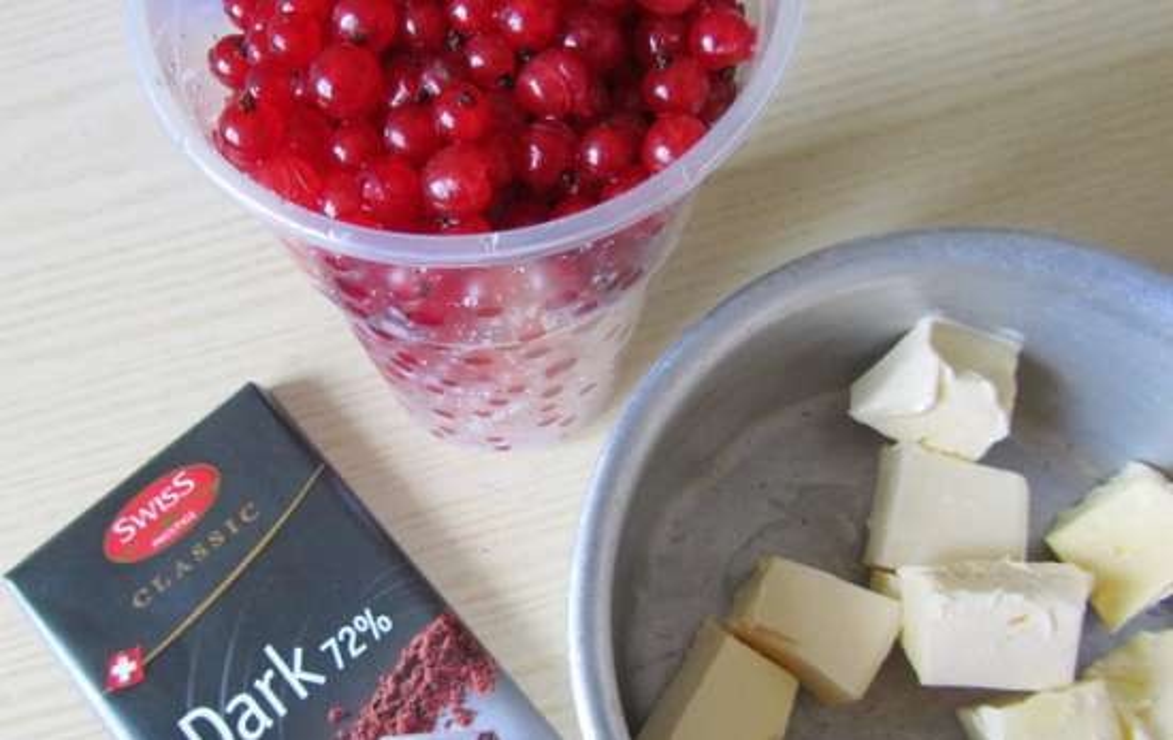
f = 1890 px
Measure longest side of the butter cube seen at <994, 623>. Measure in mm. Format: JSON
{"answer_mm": 31}
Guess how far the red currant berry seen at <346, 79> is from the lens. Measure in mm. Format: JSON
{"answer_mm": 303}
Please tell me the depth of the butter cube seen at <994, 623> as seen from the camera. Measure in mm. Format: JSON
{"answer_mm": 326}
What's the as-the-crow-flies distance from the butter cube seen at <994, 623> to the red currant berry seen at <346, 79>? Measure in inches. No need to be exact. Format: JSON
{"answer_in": 6}
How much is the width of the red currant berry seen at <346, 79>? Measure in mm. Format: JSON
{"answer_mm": 11}
